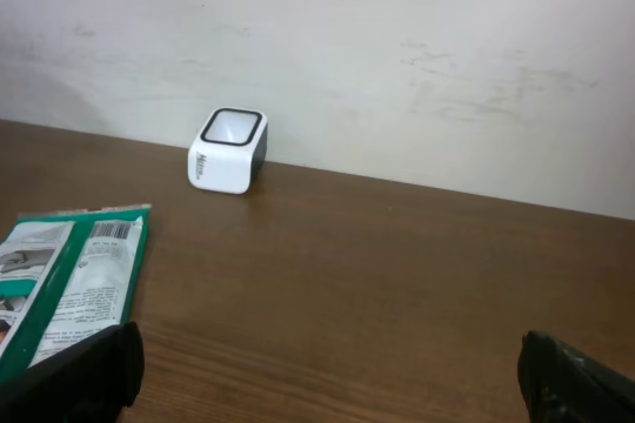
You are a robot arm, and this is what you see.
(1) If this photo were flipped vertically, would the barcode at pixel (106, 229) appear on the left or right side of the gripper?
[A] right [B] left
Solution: [B]
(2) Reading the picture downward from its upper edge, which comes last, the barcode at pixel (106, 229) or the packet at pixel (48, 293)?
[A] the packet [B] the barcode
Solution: [A]
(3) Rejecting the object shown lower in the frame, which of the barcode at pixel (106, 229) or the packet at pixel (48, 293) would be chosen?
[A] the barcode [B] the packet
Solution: [A]
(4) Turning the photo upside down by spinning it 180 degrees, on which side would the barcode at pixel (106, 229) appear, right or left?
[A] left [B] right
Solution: [B]
